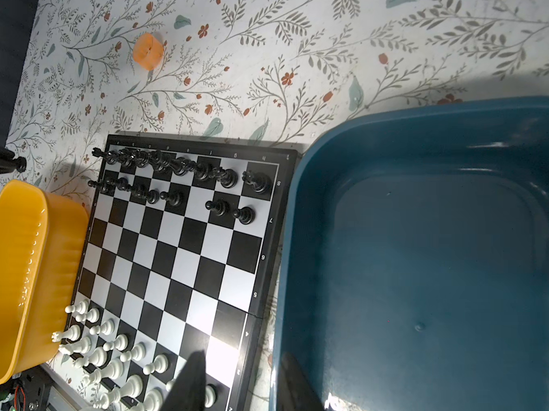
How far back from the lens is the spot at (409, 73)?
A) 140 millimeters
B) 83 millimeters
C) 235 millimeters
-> C
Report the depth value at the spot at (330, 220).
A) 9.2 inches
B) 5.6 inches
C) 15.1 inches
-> A
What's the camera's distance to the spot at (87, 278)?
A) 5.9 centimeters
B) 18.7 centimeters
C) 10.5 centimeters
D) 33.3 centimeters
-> D
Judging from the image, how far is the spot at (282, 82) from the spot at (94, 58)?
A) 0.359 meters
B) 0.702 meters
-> A
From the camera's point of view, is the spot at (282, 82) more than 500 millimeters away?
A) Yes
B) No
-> B
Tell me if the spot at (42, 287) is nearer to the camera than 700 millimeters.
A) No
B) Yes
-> B
